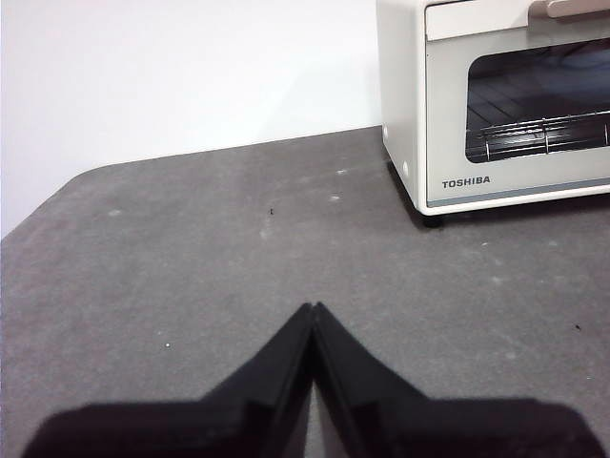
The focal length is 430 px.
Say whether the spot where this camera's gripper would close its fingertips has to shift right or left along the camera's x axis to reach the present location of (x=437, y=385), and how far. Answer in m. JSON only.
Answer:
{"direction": "right", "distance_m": 0.075}

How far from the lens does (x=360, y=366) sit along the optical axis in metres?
0.090

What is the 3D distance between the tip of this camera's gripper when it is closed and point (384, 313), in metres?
0.216

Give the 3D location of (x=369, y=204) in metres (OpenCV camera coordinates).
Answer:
(0.065, -0.028, 0.489)

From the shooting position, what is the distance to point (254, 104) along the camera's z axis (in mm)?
698

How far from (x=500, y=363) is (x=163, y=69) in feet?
2.031

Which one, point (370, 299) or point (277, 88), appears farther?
point (277, 88)

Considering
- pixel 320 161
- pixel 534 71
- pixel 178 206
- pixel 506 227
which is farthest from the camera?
pixel 320 161

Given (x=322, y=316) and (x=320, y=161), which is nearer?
(x=322, y=316)

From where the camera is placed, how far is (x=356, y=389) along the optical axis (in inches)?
3.21

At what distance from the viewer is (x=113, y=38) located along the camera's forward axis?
64.4cm

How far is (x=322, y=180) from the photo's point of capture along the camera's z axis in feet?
1.857

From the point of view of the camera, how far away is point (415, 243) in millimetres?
408

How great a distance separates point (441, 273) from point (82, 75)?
2.023 feet

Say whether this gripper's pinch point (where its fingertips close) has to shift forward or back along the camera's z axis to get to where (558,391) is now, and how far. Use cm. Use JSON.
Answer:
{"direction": "forward", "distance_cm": 12.8}

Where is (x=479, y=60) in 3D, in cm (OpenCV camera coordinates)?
(12.7, -12.8, 32.8)

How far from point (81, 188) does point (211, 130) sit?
0.219 meters

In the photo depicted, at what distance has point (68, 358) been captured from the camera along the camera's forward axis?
33.4cm

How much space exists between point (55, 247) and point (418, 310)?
1.375 ft

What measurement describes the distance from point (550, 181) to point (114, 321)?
15.68 inches

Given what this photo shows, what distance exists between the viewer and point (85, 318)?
1.234 ft

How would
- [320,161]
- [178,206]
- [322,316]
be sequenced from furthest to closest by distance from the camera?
[320,161] > [178,206] > [322,316]

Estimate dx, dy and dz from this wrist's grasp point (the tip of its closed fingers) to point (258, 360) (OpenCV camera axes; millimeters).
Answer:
(-13, -1, -29)

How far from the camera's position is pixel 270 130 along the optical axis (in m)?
0.721

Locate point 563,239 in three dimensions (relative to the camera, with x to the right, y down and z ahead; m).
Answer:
(0.220, 0.008, 0.381)

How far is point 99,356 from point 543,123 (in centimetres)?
40.1

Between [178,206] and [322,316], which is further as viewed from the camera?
[178,206]
